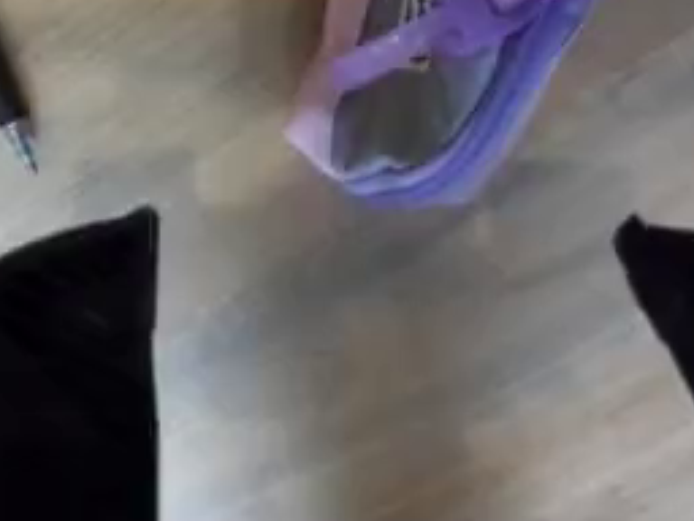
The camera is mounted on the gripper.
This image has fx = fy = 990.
Compute the depth of the surface at (264,419) in camera coordinates.

approx. 0.36 meters

i need the depth for the surface at (237,318)

approx. 0.35 meters

Does the surface at (407,430) fall at a range of less than 0.2 meters from the camera? (Y/N)

N

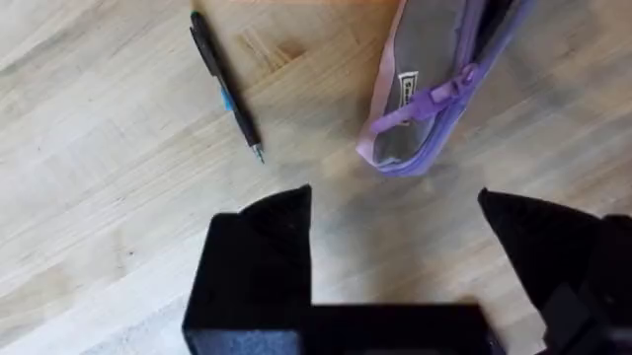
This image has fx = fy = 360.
Compute the depth of the surface at (65,100) in camera coordinates.

approx. 0.34 meters

i need the depth for the surface at (533,105)

approx. 0.32 meters

Does the surface at (318,97) fall at a range of less than 0.2 meters from the camera? (Y/N)

N

